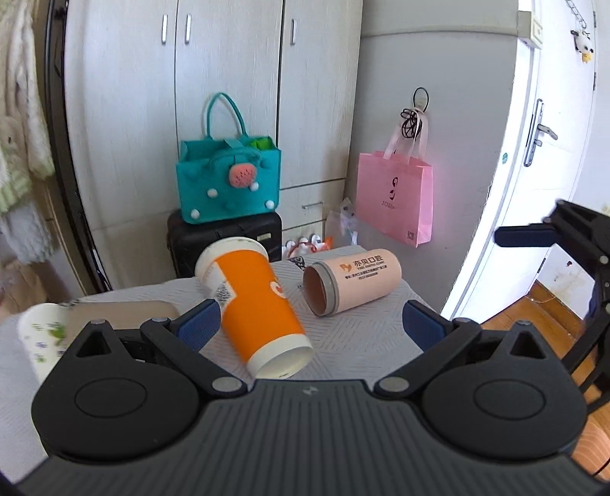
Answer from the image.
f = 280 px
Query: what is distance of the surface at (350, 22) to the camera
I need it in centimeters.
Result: ~84.6 centimeters
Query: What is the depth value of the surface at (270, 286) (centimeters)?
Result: ~25.6 centimeters
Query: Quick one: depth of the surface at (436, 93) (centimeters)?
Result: ~72.5 centimeters
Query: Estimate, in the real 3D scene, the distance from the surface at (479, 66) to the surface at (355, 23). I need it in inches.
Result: ~21.4 inches
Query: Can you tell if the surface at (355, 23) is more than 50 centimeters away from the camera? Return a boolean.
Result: true
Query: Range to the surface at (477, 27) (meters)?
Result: ~0.512 meters
